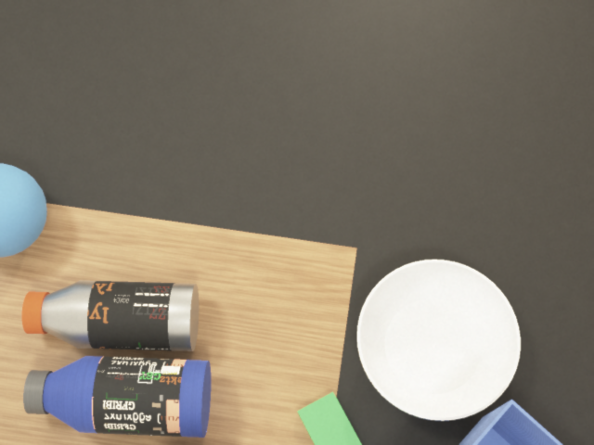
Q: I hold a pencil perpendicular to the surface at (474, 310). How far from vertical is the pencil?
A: 38°
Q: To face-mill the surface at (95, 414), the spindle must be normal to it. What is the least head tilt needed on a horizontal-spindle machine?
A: 51°
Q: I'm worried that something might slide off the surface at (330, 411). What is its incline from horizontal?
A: 0°
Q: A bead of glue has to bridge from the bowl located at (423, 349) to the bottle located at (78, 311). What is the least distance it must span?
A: 116 millimetres
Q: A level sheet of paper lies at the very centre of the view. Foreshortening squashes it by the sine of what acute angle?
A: 71°
